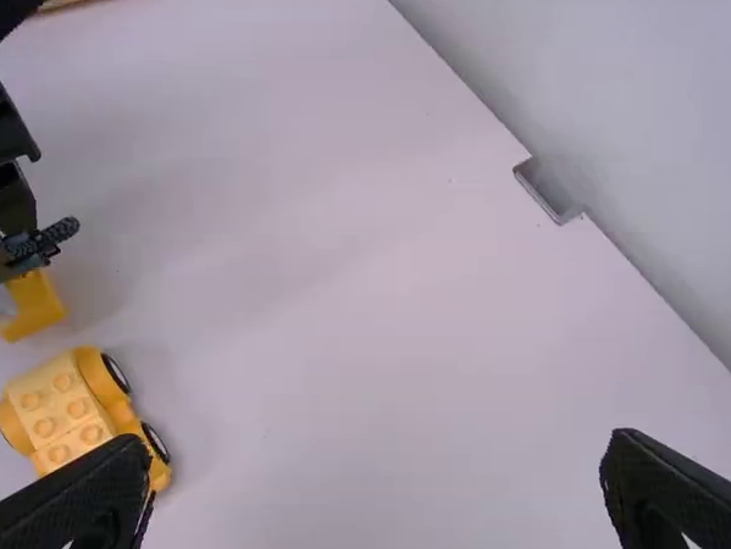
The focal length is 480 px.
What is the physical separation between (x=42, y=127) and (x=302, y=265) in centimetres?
22.0

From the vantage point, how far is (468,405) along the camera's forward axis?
0.317m

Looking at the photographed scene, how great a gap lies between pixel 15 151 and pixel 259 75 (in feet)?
0.779

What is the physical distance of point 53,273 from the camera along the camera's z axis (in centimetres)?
31.3

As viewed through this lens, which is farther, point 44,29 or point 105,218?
point 44,29

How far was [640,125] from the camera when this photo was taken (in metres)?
0.350

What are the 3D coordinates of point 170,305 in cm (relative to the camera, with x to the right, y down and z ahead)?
(-12.8, 2.1, 31.6)

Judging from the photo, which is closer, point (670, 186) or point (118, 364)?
point (118, 364)

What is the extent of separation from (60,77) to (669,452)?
1.501 feet

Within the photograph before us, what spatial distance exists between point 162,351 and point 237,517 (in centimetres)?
11.0

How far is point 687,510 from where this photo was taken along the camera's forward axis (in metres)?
0.069

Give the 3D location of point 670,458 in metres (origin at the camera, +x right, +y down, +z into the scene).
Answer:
(0.050, 0.030, 0.075)

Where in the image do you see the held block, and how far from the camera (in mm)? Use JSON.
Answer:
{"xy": [37, 305], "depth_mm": 282}

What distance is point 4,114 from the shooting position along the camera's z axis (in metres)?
0.220

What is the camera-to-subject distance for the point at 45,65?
1.256ft

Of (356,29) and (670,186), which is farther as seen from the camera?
(356,29)

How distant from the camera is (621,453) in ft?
0.285

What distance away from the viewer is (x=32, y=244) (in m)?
0.225
